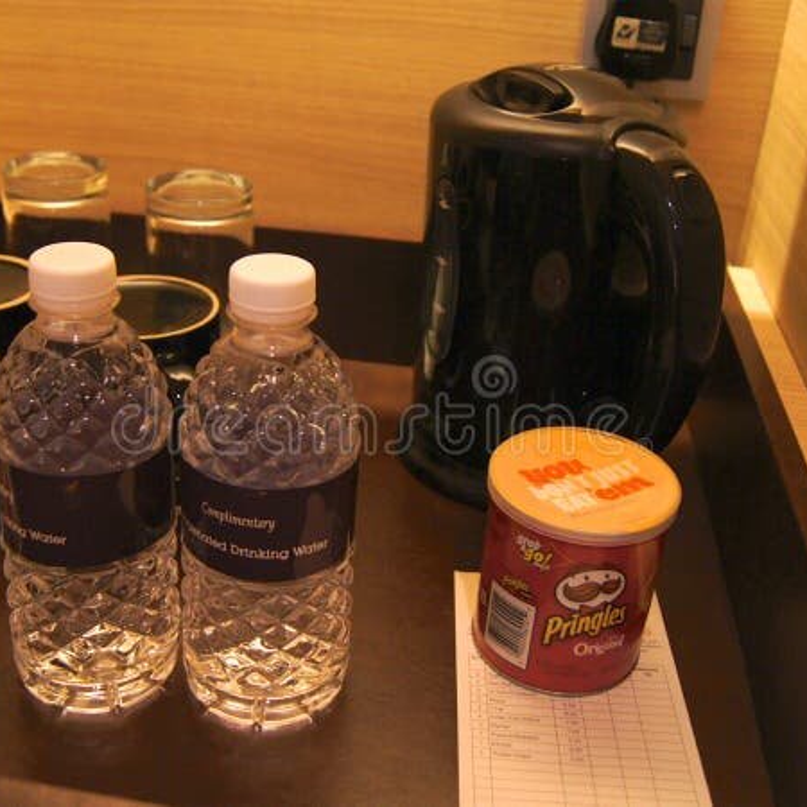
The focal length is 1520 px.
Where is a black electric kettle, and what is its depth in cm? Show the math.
Pixel: (558, 269)
Opposite edges: (479, 503), (594, 72)
Apparent size = √((594 - 479)² + (503 - 72)²) = 446 px
Physical size ≈ 20.2 cm
Distance from the camera = focal length · physical size / apparent size = 1520 · 20.2 / 446 = 68.8 cm
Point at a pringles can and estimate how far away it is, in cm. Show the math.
Pixel: (571, 556)
Opposite edges: (547, 691), (592, 431)
Apparent size = √((592 - 547)² + (691 - 431)²) = 264 px
Physical size ≈ 10.8 cm
Distance from the camera = focal length · physical size / apparent size = 1520 · 10.8 / 264 = 62.2 cm
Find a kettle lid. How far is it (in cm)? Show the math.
Pixel: (547, 108)
Opposite edges: (433, 108), (666, 110)
Apparent size = √((666 - 433)² + (110 - 108)²) = 233 px
Physical size ≈ 10.5 cm
Distance from the camera = focal length · physical size / apparent size = 1520 · 10.5 / 233 = 68.5 cm
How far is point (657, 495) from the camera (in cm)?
62.6
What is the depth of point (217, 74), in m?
0.871
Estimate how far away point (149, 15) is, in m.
0.861
